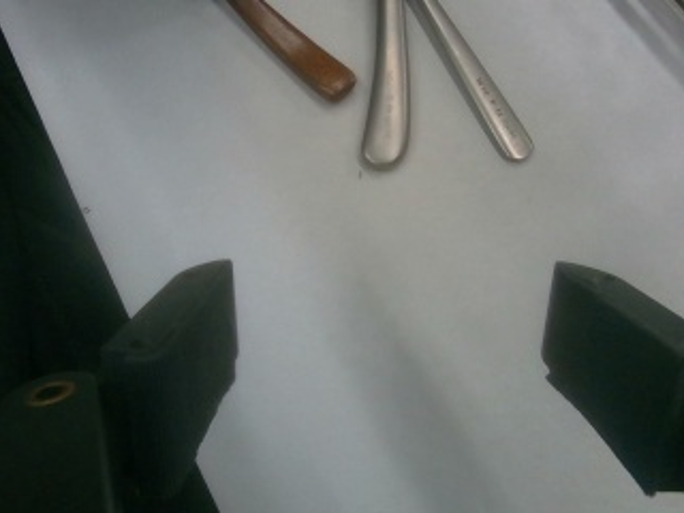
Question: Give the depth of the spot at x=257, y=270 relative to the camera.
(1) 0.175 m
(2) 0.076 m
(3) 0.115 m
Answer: (1) 0.175 m

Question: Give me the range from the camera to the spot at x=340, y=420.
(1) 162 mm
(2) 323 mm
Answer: (1) 162 mm

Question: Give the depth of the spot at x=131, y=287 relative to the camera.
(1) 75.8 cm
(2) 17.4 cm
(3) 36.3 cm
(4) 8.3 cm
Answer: (2) 17.4 cm

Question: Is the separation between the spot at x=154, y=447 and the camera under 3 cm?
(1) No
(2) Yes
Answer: (1) No

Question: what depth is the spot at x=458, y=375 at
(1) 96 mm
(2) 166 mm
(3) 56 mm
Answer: (2) 166 mm

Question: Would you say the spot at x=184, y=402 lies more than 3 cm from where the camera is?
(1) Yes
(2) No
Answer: (1) Yes

